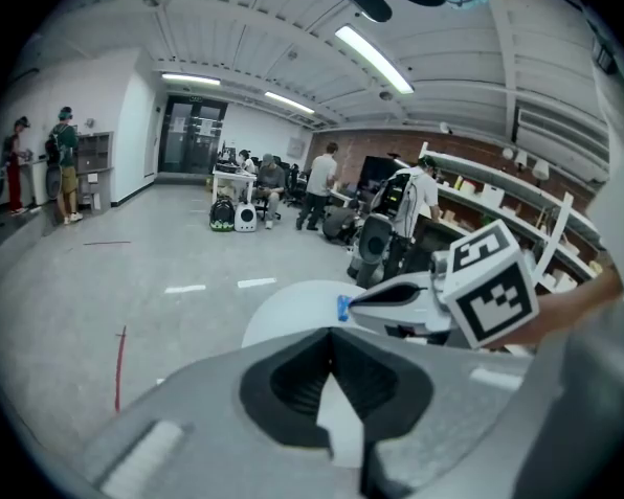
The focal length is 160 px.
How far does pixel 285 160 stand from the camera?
4.600m

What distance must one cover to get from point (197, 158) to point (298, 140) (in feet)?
10.019

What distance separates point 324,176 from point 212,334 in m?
2.359

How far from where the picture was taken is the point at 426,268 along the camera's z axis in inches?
36.52

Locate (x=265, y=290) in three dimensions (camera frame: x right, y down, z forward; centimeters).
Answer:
(-39.4, 34.4, 128.6)

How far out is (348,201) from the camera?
276.5 centimetres

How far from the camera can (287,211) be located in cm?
342.8

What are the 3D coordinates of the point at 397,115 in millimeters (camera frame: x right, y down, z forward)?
(1606, -2610, 2238)

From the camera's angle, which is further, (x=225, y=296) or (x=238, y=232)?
(x=238, y=232)

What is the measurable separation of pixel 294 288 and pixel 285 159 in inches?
202.69

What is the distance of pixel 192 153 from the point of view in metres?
3.311

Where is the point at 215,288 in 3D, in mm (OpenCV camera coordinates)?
(-770, 306, 1137)

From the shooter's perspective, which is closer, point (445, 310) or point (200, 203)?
point (445, 310)

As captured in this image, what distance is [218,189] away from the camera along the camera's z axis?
10.179ft

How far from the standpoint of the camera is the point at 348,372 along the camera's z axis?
0.082m

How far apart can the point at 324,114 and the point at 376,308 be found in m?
4.589

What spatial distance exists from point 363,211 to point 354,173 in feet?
3.652

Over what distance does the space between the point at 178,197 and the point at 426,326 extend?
382.2 cm

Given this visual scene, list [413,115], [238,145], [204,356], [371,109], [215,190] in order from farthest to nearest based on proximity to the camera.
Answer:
[238,145] → [371,109] → [413,115] → [215,190] → [204,356]

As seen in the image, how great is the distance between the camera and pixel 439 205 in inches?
78.82

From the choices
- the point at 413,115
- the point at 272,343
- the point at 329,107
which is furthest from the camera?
the point at 329,107

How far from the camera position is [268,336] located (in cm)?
30.9

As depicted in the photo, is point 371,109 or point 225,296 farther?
point 371,109
